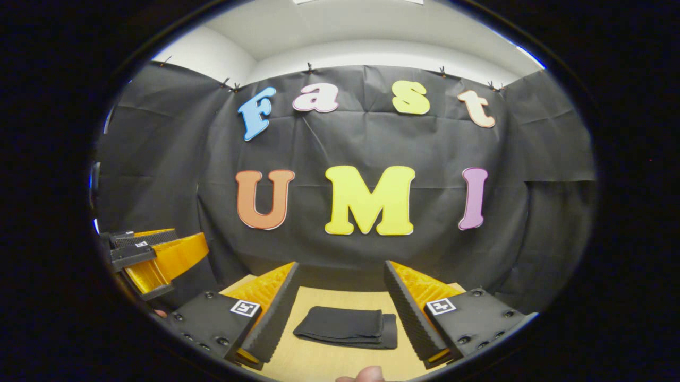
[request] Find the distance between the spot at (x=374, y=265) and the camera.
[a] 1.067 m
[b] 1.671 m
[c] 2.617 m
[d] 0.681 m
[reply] [d]
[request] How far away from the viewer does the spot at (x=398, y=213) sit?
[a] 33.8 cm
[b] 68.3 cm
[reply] [b]
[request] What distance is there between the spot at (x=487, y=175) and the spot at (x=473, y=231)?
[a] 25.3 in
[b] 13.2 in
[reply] [b]
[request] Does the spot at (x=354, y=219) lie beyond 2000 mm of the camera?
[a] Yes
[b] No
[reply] [b]
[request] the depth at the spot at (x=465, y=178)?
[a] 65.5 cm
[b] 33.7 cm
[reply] [a]
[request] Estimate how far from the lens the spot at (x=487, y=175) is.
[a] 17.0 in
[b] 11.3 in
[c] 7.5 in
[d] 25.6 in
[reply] [d]
